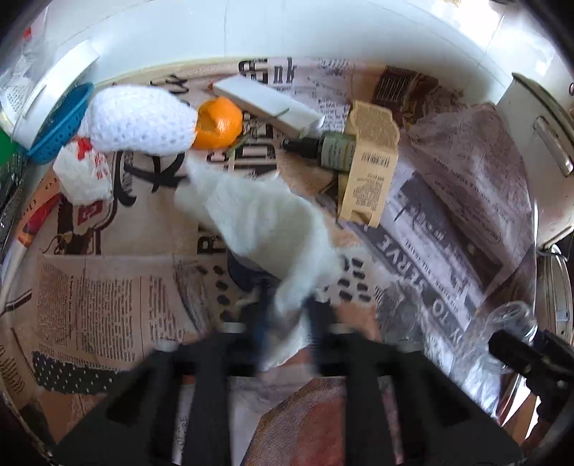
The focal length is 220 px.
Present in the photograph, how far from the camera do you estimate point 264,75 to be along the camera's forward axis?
246 mm

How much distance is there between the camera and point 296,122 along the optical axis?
0.213 metres

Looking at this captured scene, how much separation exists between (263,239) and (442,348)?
18.2cm

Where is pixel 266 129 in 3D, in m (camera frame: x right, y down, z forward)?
(-0.023, -0.111, 0.223)

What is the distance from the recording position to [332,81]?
0.256 metres

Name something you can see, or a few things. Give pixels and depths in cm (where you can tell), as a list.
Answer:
- flat white box (266, 102): 22.0 cm
- white foam fruit net (140, 124)
- tan cardboard carton (371, 165): 14.6 cm
- dark green dropper bottle (330, 151): 17.4 cm
- blue plastic basket (59, 127)
- white crumpled tissue (266, 222): 11.3 cm

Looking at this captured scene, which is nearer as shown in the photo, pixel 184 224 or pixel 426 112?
pixel 184 224

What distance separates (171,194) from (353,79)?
284 mm

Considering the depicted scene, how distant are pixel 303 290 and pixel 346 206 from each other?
91mm

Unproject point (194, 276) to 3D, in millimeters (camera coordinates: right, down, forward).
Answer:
(-68, 33, 149)

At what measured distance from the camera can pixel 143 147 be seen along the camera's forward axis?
5.42 inches

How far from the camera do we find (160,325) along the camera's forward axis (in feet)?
0.411

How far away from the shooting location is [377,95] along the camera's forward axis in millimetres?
268

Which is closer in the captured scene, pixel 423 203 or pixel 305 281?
pixel 305 281

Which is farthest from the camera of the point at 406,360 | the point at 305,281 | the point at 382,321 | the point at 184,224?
the point at 184,224

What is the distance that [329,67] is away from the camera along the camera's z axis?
0.243m

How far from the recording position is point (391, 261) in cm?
16.9

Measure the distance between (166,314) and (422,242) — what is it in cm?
22.3
